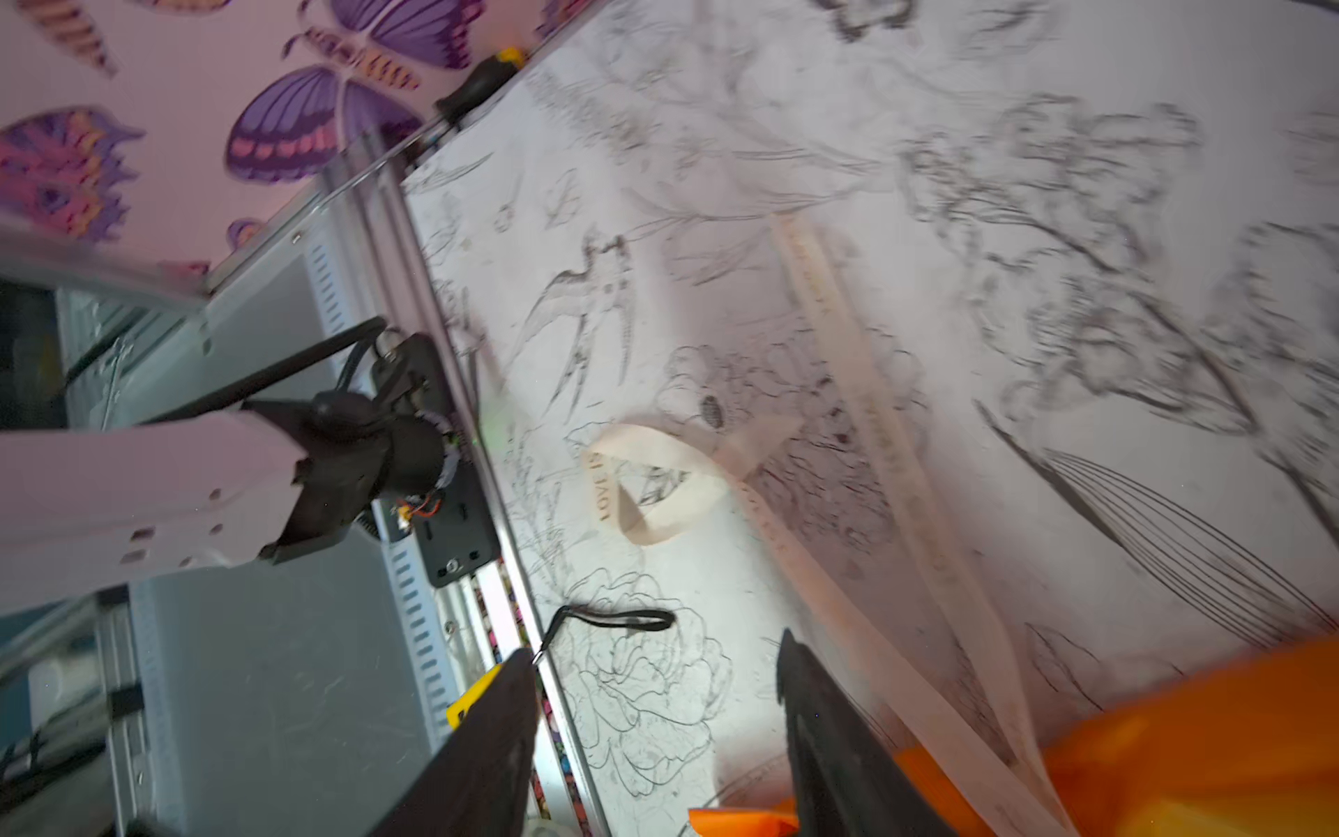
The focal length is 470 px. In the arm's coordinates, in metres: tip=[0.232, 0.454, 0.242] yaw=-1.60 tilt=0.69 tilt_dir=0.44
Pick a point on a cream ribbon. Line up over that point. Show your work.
Cream ribbon: pixel (1015, 800)
Going straight down, the gripper lands at: (774, 537)
Gap right in the image: about 0.112 m
Gap up in the image: about -0.109 m
Image right, in the arm's axes = (cos(yaw), sin(yaw)) = (cos(-1.60), sin(-1.60)) = (-0.029, -1.000)
Image up, in the arm's axes = (-sin(yaw), cos(yaw)) = (1.000, -0.029)
Move = gap right * image right + gap up * image up = 0.112 * (-0.029, -1.000) + (-0.109) * (1.000, -0.029) = (-0.112, -0.109) m
Target = tip + move = (0.232, 0.454) + (-0.112, -0.109) = (0.120, 0.345) m
Distance to move = sqrt((-0.112)^2 + (-0.109)^2) = 0.156 m
Lined up before the move (within 0.02 m)? 0.156 >= 0.02, so no
